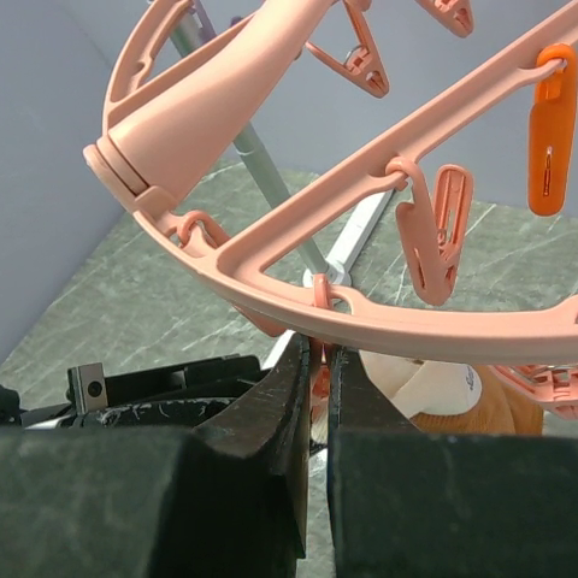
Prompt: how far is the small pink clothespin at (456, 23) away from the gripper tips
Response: around 21.7 centimeters

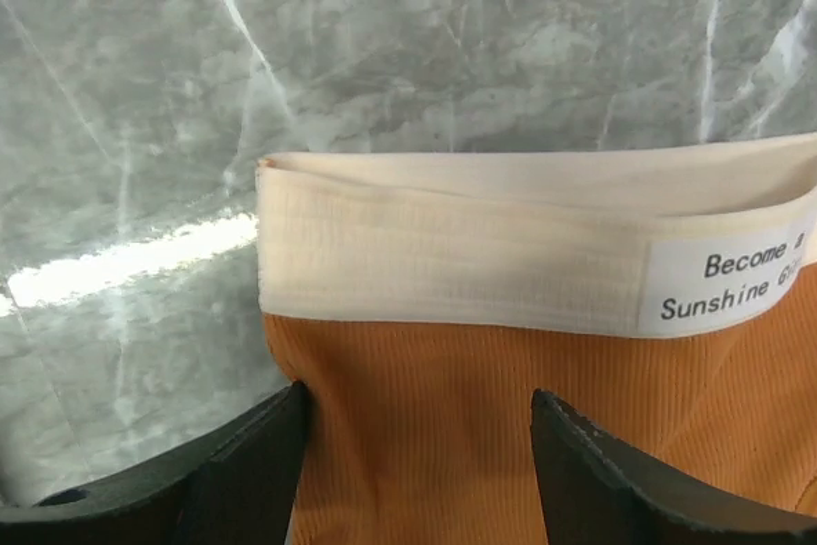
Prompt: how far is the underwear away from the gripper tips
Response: around 7.9 centimeters

